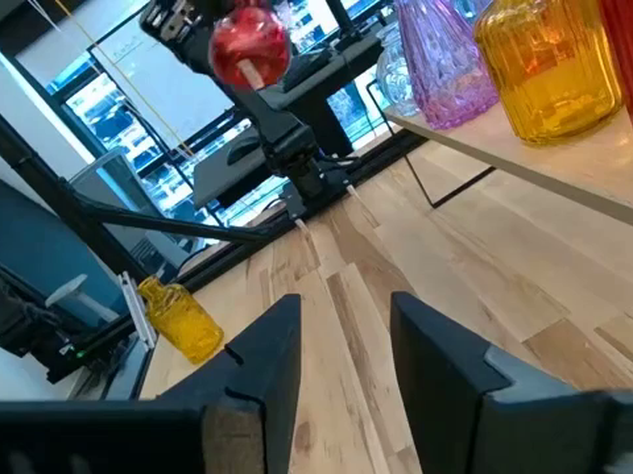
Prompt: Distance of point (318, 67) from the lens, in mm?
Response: 1151mm

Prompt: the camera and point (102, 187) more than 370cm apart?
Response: No

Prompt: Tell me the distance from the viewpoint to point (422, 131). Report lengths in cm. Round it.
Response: 39cm

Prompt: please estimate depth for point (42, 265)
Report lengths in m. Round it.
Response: 2.88m

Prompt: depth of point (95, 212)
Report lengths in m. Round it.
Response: 0.72m

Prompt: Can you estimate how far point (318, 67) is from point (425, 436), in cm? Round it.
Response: 118cm

